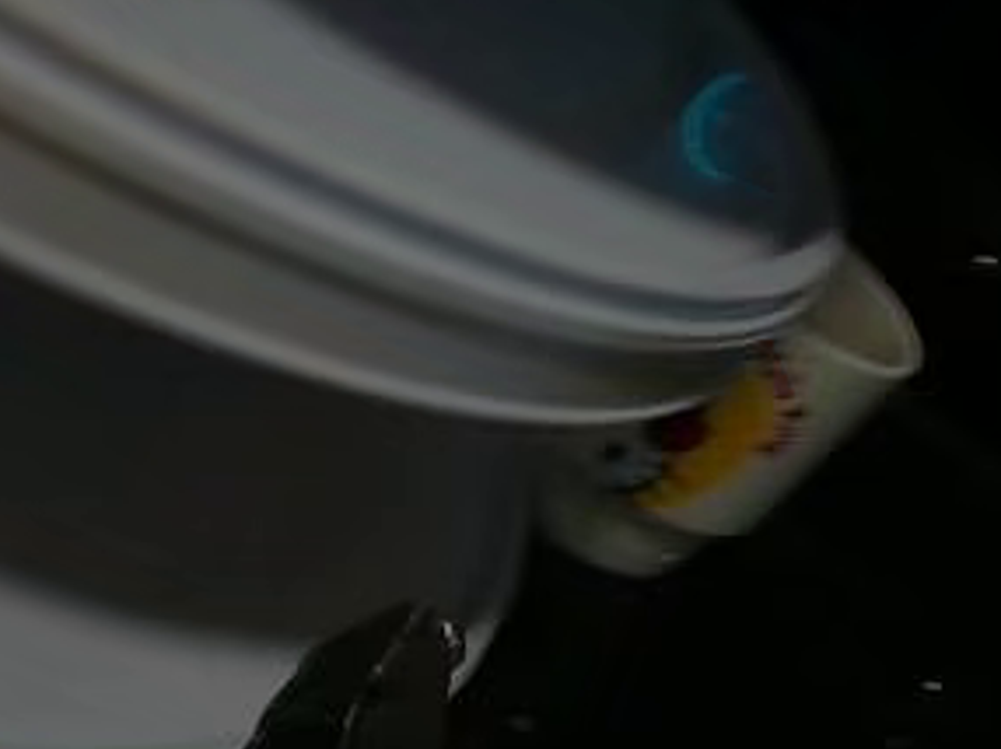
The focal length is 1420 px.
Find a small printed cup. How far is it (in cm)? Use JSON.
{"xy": [642, 495], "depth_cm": 33.5}
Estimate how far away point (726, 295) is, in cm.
19.5
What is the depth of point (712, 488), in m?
0.335
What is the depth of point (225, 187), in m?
0.142
